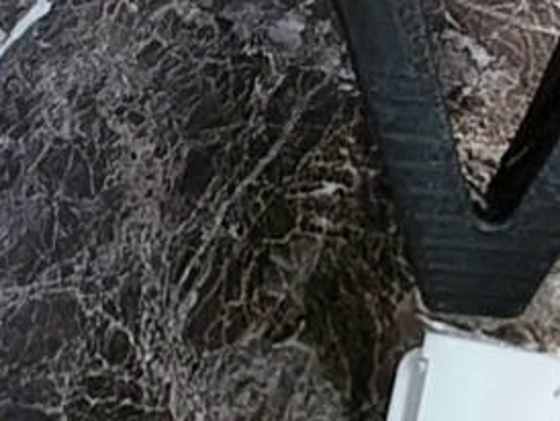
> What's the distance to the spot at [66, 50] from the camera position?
approximately 203 mm
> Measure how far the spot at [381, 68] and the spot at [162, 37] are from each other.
approximately 125 mm
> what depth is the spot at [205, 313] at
approximately 161 mm
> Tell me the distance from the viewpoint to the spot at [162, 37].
approximately 198 mm
